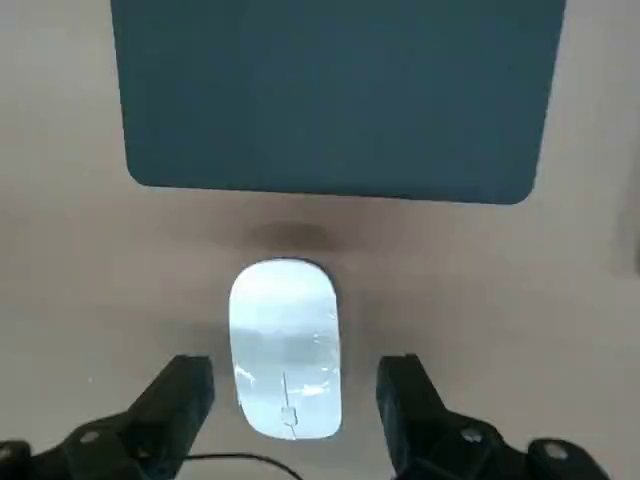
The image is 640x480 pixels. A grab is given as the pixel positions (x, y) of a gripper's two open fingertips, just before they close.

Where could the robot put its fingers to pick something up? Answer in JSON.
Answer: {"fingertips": [[221, 346], [361, 349]]}

